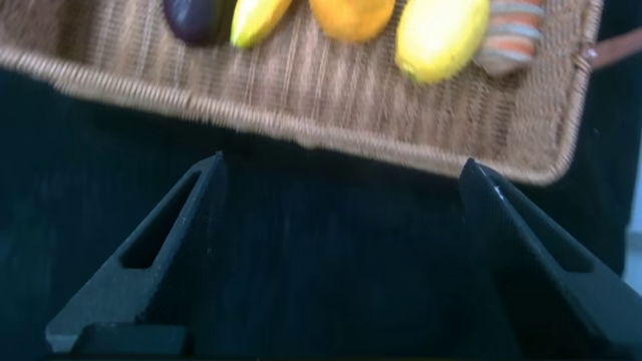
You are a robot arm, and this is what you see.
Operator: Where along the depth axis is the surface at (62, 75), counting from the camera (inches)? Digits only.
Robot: 7.3
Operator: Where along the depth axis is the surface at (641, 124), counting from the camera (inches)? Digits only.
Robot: 12.0
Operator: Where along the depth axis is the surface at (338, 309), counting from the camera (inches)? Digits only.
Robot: 11.0
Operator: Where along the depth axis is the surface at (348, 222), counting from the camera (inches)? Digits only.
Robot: 11.0
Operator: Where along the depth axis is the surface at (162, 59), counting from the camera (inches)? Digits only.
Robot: 10.0
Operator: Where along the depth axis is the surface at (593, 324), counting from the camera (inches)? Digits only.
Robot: 2.6
